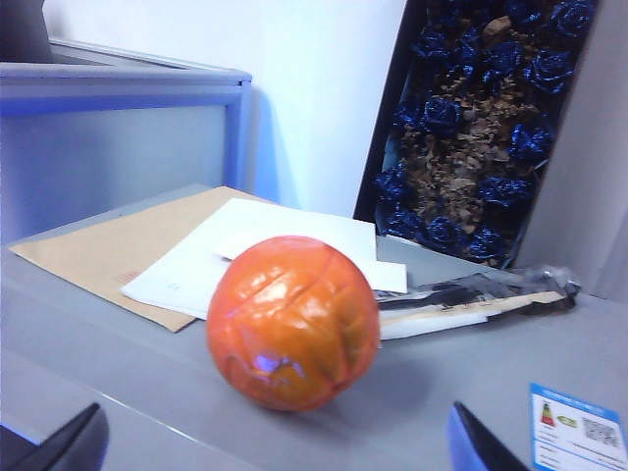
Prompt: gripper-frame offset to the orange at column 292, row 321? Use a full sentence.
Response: Measured from the fingertips in gripper coordinates, the orange at column 292, row 321 lies 3 mm to the left, 35 mm down and 64 mm forward.

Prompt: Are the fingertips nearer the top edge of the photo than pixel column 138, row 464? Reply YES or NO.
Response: YES.

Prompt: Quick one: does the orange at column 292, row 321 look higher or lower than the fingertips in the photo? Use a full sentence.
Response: In the photo, the orange at column 292, row 321 appears higher than the fingertips.

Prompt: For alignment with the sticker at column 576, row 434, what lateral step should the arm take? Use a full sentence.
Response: To line the gripper up with the sticker at column 576, row 434, it needs to move 132 mm to the right.

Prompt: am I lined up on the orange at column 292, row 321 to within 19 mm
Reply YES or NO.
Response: NO

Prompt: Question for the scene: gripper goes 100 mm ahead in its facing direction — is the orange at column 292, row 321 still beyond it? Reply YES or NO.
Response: NO

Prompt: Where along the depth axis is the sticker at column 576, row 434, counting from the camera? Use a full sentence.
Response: The range from the camera to the sticker at column 576, row 434 is 217 mm.

